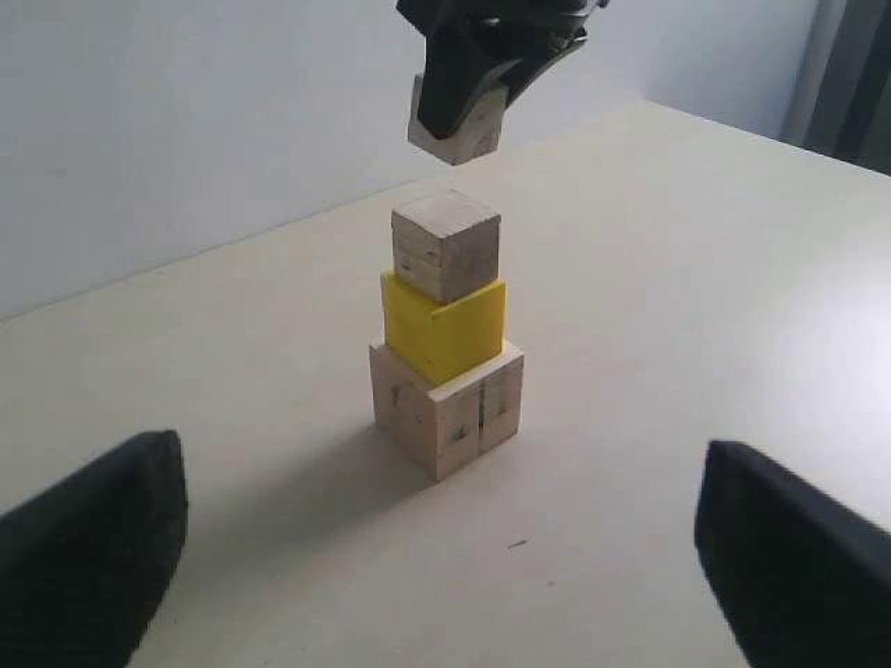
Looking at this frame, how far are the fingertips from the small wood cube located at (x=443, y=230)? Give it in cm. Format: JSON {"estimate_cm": 29.6}
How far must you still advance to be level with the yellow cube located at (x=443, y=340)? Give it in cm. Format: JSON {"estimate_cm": 29.7}
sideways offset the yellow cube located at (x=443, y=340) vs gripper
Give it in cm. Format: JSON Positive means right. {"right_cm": -0.1}
